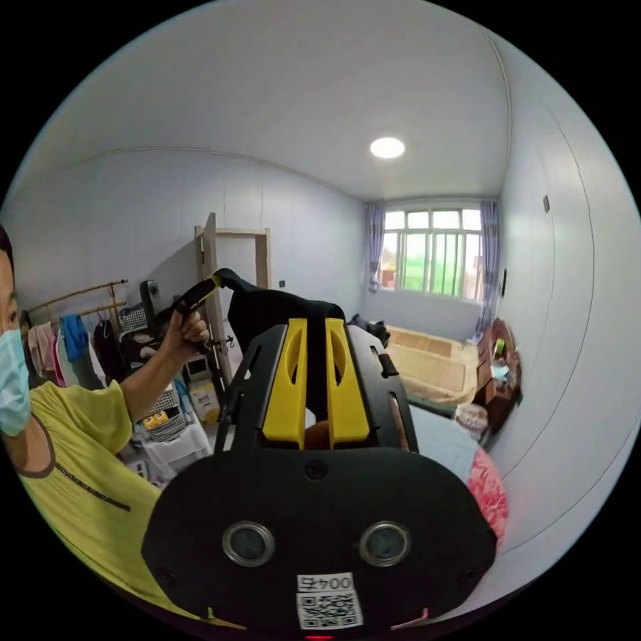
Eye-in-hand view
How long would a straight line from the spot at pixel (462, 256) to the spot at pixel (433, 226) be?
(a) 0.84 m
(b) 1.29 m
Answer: (a) 0.84 m
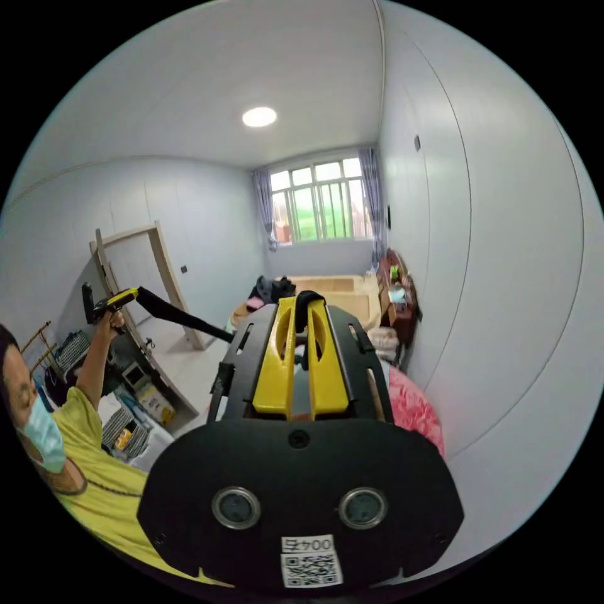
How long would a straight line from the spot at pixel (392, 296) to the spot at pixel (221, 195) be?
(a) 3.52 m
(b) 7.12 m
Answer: (a) 3.52 m
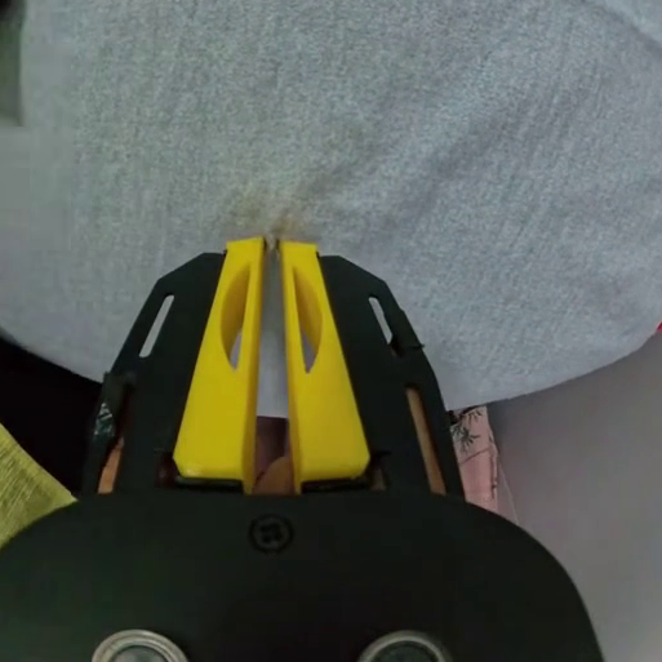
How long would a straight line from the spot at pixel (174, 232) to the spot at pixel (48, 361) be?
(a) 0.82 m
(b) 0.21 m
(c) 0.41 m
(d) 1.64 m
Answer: (b) 0.21 m
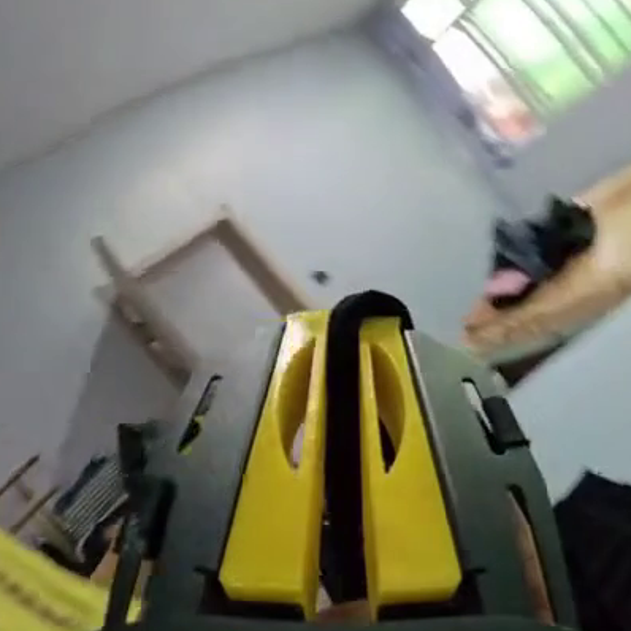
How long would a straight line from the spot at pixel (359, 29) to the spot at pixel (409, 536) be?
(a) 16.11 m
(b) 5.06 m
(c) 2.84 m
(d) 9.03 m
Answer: (b) 5.06 m
